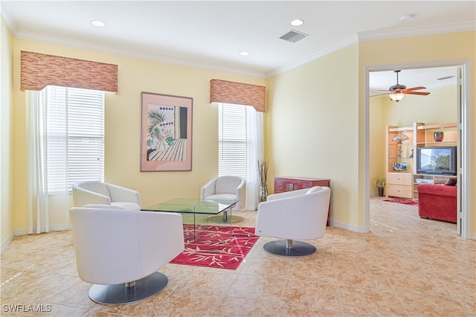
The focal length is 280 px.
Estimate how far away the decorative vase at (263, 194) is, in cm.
594.1
